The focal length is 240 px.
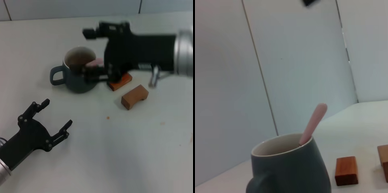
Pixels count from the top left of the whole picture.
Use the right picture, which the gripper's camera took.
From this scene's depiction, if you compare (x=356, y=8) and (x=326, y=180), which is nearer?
(x=326, y=180)

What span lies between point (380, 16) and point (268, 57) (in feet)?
1.26

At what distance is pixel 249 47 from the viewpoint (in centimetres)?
58.2

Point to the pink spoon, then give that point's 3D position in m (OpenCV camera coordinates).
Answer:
[313, 124], at (0.027, 0.034, 0.301)

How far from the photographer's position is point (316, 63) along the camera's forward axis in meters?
0.75

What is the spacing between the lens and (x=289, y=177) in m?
0.26

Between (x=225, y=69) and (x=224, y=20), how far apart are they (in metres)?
0.11

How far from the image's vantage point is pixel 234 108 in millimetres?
546

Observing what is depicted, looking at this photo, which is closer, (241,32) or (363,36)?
(241,32)

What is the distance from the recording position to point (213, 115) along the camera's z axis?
51.2cm

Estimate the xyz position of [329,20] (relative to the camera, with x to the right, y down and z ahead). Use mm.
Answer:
(126, -250, 808)

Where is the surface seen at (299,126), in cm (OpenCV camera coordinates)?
(2.3, 8.5, 68.4)

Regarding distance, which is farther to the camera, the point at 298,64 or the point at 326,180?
the point at 298,64

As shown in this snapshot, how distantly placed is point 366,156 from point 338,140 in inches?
4.85

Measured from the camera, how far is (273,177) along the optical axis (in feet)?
0.84

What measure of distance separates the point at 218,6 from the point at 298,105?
1.053ft

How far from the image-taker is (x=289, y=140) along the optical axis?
1.065ft

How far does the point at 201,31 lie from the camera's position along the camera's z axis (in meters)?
0.51
